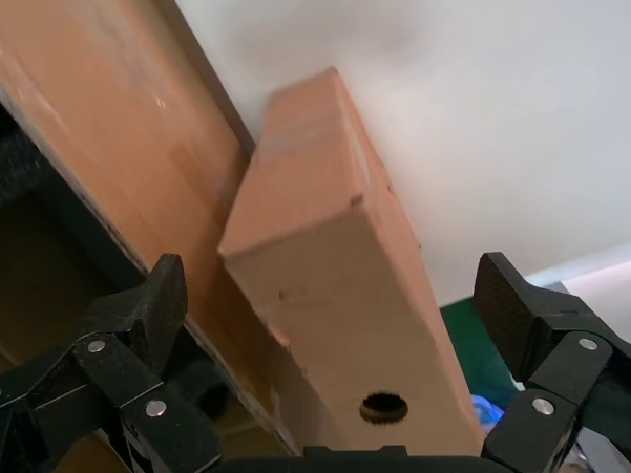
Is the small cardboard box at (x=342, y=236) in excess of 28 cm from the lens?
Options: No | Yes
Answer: No
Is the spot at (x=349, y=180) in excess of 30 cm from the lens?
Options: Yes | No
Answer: No
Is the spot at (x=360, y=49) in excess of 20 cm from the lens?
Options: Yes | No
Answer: Yes
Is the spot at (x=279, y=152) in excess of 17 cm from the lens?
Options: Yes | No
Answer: Yes
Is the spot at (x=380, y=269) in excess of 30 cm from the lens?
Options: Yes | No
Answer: No
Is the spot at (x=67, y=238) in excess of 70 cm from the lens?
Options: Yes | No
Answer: No
